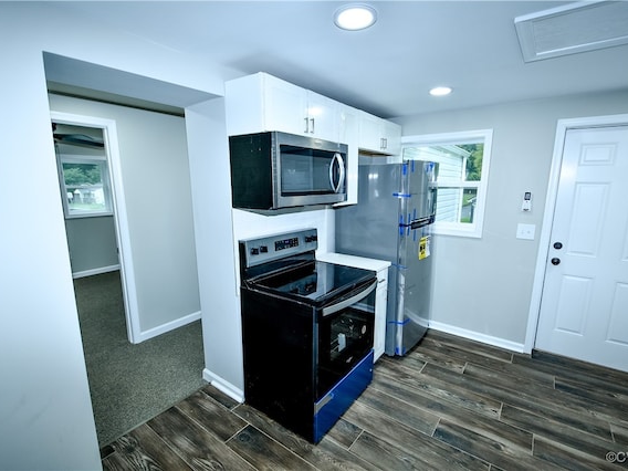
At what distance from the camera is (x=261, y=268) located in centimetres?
209

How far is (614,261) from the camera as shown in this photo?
7.97ft

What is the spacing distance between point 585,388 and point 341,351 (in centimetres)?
207

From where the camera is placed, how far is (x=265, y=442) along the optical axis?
1.87 m

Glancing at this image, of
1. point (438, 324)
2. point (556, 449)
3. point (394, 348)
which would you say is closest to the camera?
point (556, 449)

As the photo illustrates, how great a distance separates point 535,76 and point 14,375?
10.7 feet

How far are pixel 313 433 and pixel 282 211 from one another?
1473 mm

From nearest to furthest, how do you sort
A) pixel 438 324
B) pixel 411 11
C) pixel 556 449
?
1. pixel 411 11
2. pixel 556 449
3. pixel 438 324

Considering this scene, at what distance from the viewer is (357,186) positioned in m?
2.62

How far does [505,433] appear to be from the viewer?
190cm

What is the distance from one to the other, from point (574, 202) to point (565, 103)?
32.9 inches

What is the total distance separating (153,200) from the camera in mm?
3113

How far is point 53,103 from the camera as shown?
98.3 inches

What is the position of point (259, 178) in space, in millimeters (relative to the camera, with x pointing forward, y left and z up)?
(1729, 316, 331)

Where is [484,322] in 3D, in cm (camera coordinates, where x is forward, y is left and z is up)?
(298, -175, -89)

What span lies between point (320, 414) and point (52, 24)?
2.34 metres

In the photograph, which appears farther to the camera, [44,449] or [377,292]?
[377,292]

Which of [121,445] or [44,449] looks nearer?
[44,449]

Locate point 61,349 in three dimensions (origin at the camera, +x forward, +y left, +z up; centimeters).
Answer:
(137, 114, -52)

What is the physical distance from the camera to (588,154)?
241cm

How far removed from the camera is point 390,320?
269 centimetres

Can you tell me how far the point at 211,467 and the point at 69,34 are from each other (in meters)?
2.27

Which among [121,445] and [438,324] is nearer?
[121,445]
